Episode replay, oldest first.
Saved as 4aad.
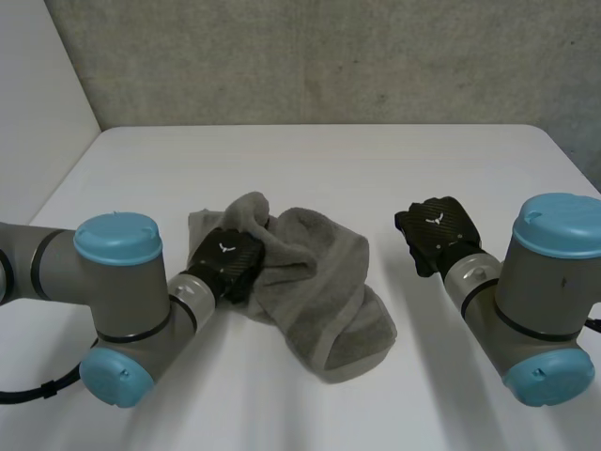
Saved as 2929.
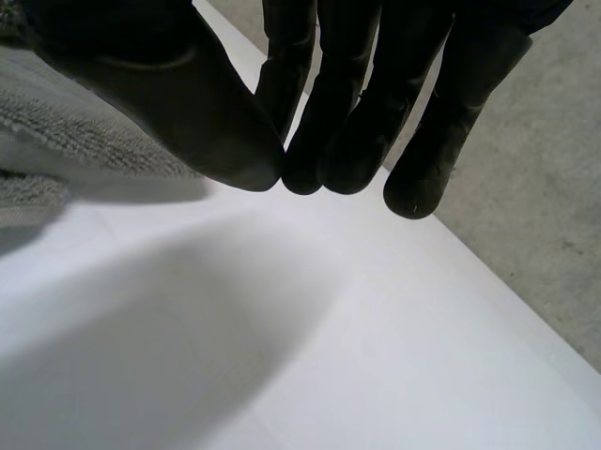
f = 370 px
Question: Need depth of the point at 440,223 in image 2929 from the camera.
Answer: approximately 0.621 m

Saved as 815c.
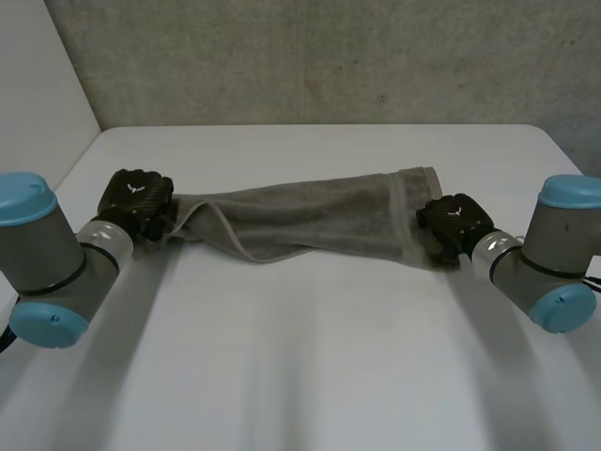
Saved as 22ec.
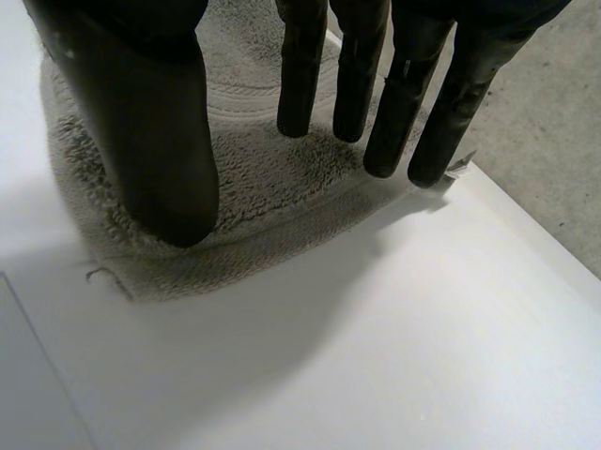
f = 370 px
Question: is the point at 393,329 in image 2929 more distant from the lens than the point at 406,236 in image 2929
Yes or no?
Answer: no

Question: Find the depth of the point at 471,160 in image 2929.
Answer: approximately 0.594 m

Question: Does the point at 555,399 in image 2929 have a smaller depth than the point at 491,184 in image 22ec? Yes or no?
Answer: yes

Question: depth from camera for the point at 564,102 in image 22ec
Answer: approximately 0.448 m

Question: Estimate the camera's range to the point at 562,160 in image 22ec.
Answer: approximately 0.460 m

